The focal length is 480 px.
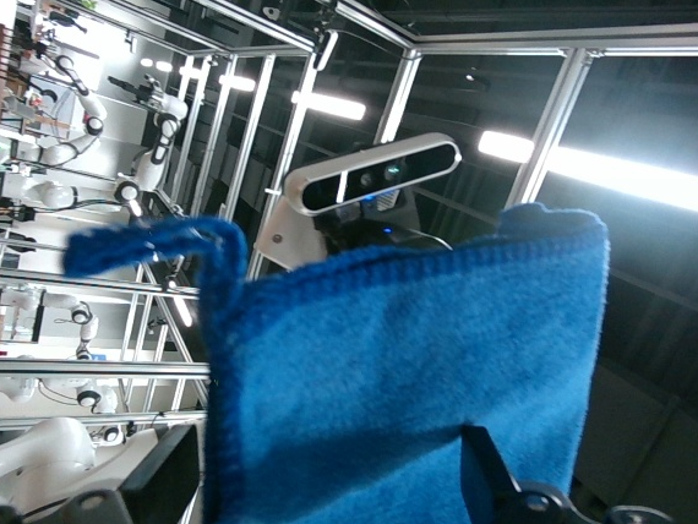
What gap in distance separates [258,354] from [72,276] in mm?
42

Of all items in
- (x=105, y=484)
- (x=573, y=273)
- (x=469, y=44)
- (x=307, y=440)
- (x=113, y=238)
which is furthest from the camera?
(x=469, y=44)

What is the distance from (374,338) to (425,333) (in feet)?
0.05

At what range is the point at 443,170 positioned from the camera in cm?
34.4

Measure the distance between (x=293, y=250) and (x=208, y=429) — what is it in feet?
0.85

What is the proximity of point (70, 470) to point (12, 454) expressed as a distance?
8.3cm

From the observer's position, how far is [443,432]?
0.14 meters

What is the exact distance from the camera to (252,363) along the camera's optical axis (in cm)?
11.0

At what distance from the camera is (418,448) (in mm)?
137

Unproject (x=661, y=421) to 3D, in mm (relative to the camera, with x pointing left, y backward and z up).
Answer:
(-1333, -1953, -682)

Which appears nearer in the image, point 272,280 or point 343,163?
point 272,280

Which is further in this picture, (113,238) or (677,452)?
(677,452)

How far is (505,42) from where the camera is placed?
1098 millimetres

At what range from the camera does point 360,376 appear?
0.12 m

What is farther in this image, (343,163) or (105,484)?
(105,484)

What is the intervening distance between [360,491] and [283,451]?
0.092 ft

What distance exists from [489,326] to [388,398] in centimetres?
3.7

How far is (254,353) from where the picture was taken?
0.359ft

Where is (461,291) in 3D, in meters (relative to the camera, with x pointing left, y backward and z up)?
(-0.031, -0.132, -0.008)

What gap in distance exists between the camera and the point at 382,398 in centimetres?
12.9

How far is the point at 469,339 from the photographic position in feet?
0.45

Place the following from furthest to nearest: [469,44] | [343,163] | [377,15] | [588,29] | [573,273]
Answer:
1. [377,15]
2. [469,44]
3. [588,29]
4. [343,163]
5. [573,273]

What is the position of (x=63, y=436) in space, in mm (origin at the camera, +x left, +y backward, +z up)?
(428, -706, -261)
